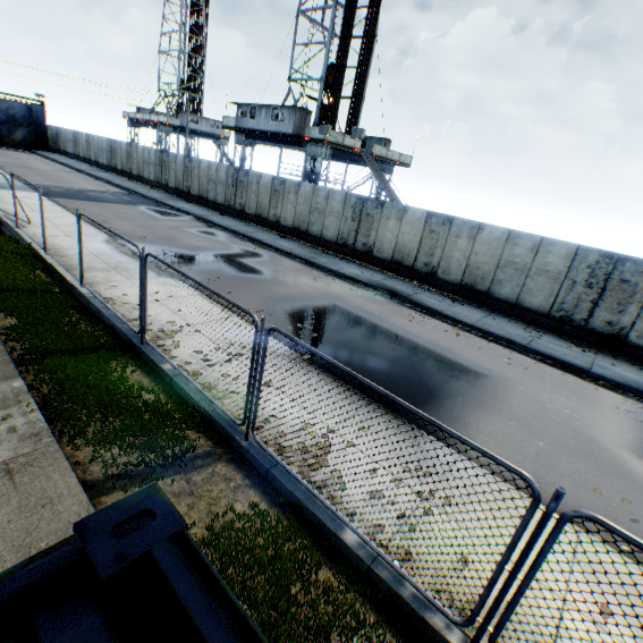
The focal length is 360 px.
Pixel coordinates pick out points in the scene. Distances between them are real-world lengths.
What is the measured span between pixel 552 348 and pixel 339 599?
1186 centimetres

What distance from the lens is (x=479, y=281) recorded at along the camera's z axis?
1611 cm

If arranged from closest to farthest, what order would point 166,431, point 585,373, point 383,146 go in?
point 166,431, point 585,373, point 383,146

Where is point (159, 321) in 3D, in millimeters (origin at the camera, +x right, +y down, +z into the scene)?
(-4155, -12, 9177)

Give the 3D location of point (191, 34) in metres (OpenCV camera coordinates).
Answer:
(-18.77, -41.23, 50.39)

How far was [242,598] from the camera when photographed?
406 cm

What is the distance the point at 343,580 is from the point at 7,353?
7.16 metres

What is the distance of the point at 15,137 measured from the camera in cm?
4474

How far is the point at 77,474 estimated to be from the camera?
197 inches

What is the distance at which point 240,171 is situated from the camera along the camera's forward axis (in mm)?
24928

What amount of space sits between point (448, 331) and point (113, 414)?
10688 mm

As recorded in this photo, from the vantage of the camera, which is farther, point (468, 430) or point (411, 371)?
point (411, 371)

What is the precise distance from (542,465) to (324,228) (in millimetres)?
16633

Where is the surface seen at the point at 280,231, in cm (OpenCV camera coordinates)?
(-268, -585, 2336)

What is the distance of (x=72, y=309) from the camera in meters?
9.14

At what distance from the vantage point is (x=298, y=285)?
48.5 feet

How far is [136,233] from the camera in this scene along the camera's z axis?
57.9ft

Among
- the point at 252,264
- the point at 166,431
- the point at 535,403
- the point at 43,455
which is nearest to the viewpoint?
the point at 43,455

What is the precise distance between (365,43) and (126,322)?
3128cm

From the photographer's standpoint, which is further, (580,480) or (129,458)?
(580,480)

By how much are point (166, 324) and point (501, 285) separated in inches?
525

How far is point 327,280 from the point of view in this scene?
636 inches

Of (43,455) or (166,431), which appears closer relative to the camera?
(43,455)
